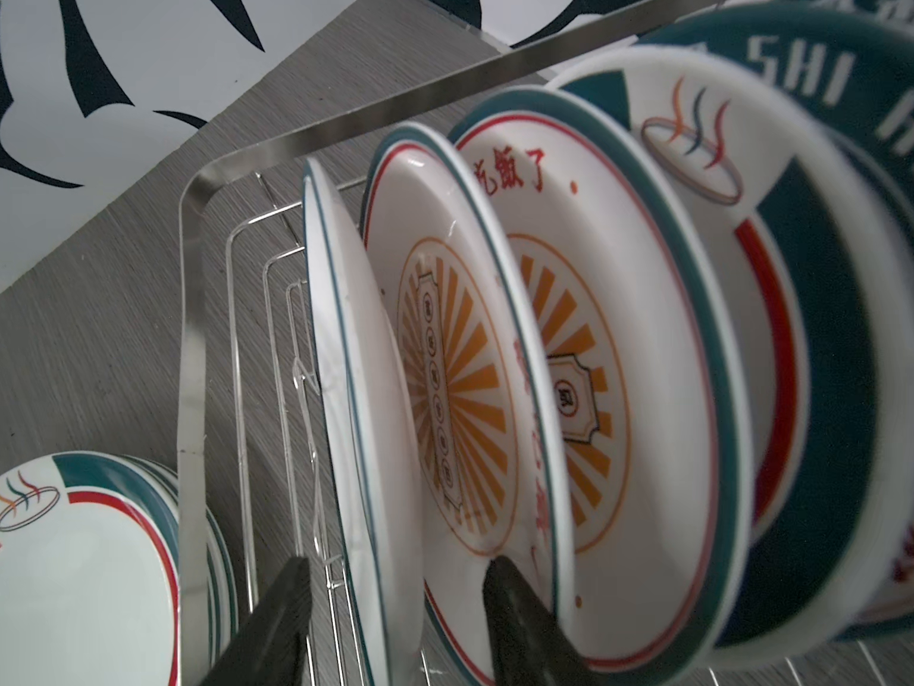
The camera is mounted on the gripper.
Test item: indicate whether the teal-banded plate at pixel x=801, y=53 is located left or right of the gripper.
right
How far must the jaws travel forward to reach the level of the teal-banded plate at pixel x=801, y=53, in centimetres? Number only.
4.0
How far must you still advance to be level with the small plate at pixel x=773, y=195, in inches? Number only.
0.9
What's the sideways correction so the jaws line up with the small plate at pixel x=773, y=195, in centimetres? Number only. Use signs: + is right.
7.7
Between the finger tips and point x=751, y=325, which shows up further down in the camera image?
the finger tips
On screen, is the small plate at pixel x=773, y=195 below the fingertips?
no
